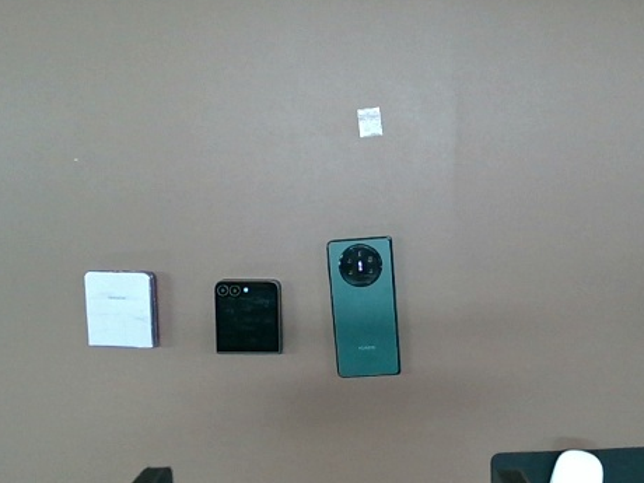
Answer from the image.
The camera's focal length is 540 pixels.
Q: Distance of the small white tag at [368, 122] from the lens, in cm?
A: roughly 59.5 centimeters
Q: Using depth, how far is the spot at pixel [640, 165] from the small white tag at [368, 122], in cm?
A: roughly 30.1 centimeters
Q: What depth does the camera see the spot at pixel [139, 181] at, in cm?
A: roughly 62.4 centimeters
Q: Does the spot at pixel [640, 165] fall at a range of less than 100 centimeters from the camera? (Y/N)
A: Y
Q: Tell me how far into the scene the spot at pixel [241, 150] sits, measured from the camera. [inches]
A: roughly 24.0 inches
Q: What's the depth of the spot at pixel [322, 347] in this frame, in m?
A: roughly 0.619 meters
